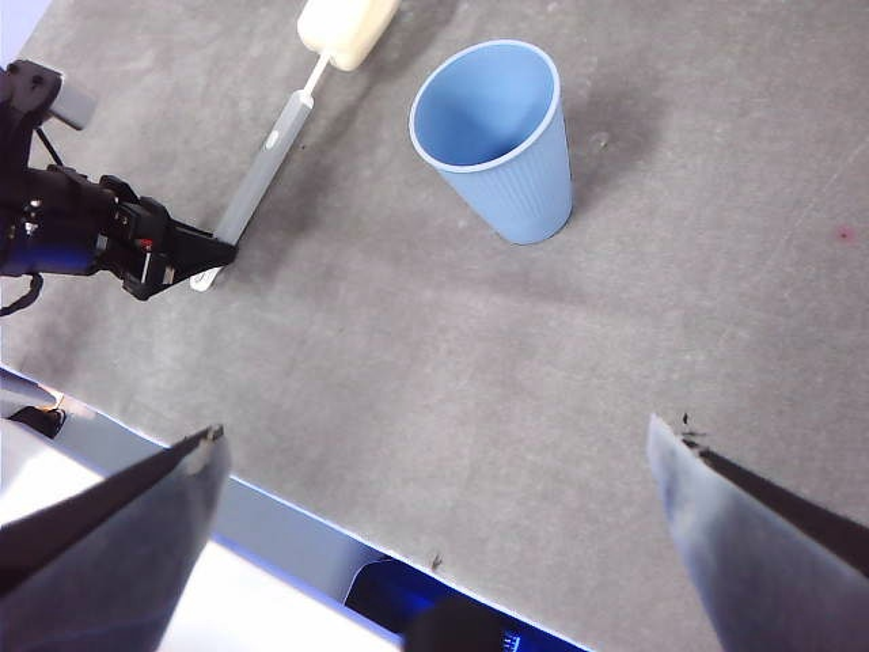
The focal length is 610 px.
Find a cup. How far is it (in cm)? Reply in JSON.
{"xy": [496, 136], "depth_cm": 39.9}
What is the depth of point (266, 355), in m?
0.46
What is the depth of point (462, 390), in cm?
39.0
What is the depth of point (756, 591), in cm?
9.9
